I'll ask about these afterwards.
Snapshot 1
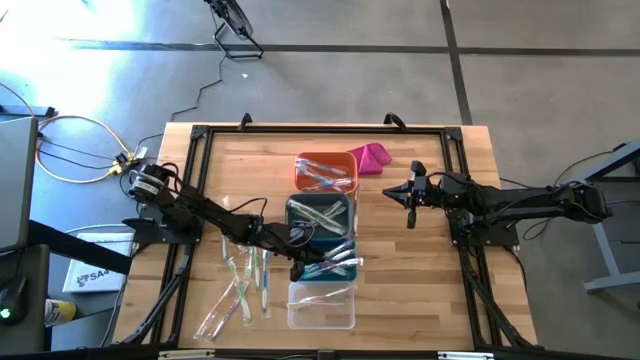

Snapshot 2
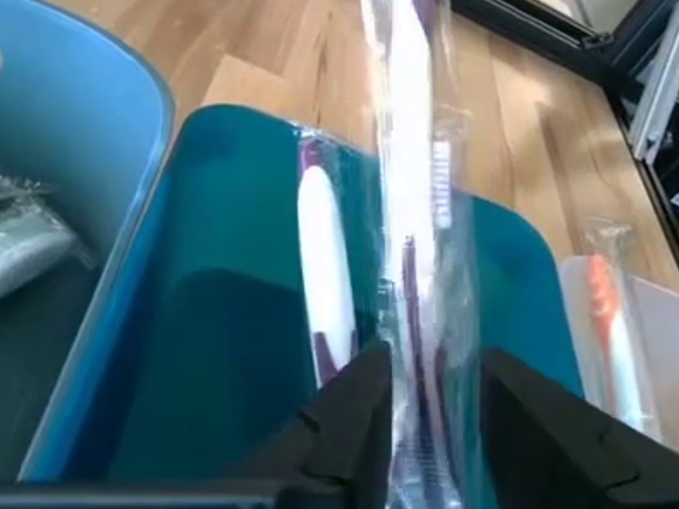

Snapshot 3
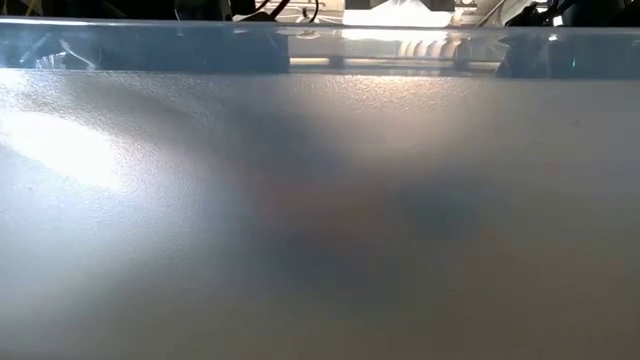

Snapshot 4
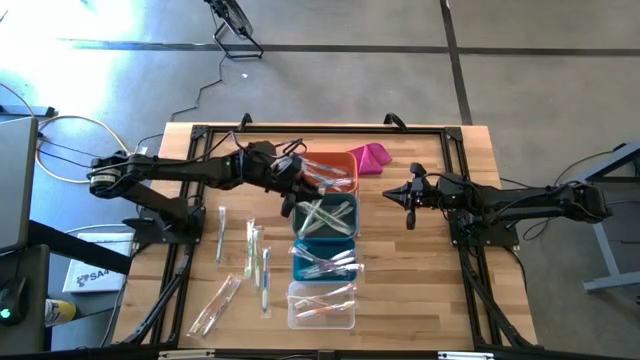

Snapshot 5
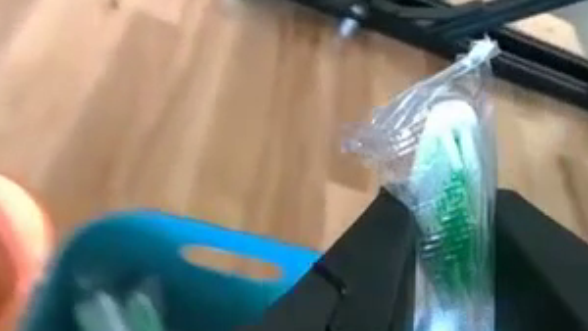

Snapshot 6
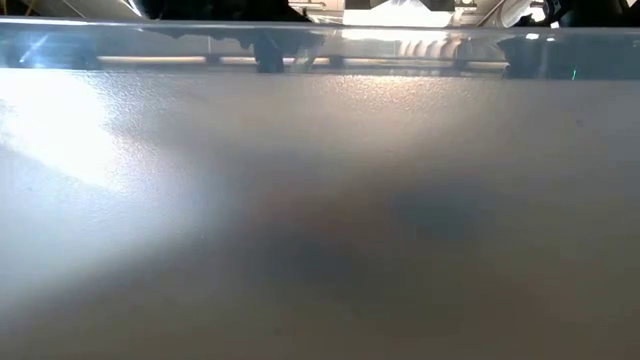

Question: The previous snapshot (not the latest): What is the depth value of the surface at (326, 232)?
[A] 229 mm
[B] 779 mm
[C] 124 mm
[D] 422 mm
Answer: D

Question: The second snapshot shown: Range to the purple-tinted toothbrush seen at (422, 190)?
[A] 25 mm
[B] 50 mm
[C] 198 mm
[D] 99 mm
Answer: D

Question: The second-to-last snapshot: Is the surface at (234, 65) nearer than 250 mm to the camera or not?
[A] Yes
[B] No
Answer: B

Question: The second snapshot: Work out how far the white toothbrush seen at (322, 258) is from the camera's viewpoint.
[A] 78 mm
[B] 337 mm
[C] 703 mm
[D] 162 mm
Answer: D

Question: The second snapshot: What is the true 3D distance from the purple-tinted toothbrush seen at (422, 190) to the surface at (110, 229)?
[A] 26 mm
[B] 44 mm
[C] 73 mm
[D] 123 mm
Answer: D

